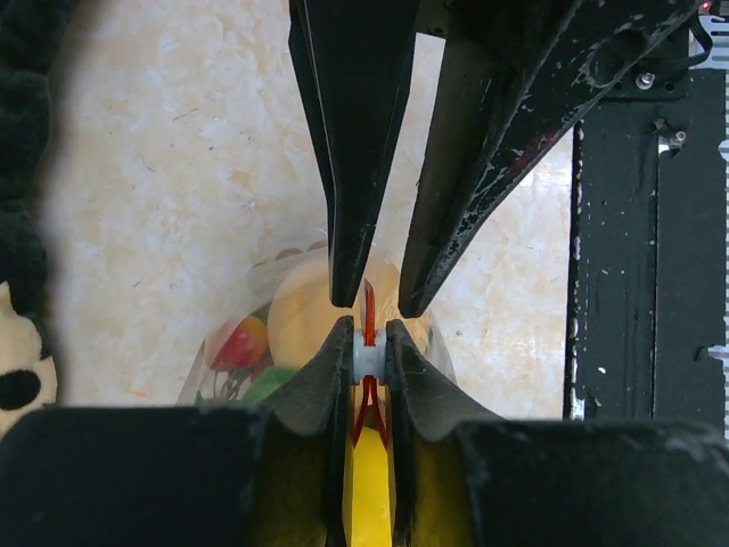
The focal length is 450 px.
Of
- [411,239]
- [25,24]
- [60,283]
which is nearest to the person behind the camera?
[411,239]

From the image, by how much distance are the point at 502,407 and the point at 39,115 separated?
427 mm

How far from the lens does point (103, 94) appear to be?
0.39 m

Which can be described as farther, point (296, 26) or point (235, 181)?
point (235, 181)

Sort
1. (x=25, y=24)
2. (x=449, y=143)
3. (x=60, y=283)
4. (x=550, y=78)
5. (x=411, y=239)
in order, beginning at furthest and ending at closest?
(x=60, y=283) → (x=25, y=24) → (x=411, y=239) → (x=449, y=143) → (x=550, y=78)

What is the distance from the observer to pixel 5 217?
1.080 feet

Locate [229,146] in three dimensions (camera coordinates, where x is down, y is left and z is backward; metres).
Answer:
(-0.110, 0.121, -0.381)

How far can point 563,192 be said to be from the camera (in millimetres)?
362

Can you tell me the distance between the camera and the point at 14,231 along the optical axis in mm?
328

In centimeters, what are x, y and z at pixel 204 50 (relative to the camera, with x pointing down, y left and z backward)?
(-19.6, 14.6, -38.8)

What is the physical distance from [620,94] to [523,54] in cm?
34.8

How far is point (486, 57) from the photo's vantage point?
0.09 m

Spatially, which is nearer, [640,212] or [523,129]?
[523,129]

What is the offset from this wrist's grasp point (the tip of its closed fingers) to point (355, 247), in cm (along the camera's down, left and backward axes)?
(-2.5, 0.4, 4.1)

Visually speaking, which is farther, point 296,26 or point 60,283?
point 60,283

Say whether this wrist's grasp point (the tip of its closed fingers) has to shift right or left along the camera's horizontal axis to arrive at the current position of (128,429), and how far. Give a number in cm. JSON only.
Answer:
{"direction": "left", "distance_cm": 2.0}

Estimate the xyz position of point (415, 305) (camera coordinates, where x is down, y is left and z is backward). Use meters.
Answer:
(0.009, -0.013, -0.126)

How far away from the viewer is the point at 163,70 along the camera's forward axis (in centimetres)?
38.9

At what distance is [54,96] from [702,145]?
21.73 inches

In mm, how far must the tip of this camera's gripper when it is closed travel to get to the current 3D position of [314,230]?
234

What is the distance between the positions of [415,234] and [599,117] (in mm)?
319

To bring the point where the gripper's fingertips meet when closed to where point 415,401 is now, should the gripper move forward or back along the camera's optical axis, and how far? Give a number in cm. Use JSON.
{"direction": "back", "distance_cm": 6.7}

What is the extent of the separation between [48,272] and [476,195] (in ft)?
1.37

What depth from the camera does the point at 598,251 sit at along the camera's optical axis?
1.166 ft

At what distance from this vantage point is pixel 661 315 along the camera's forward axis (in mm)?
347

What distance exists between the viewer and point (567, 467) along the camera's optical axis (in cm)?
3.2

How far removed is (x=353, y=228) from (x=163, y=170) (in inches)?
13.39
